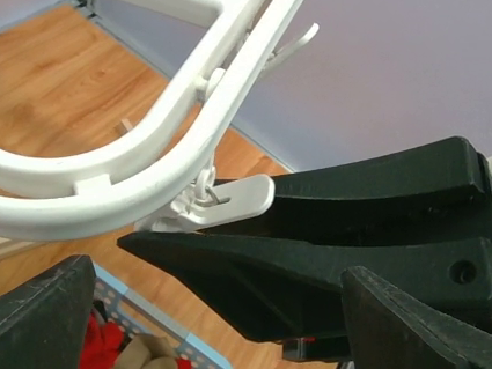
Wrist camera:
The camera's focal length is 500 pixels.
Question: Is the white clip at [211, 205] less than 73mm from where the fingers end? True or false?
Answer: true

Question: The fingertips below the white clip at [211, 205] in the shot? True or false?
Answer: true

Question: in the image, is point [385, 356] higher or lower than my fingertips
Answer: lower

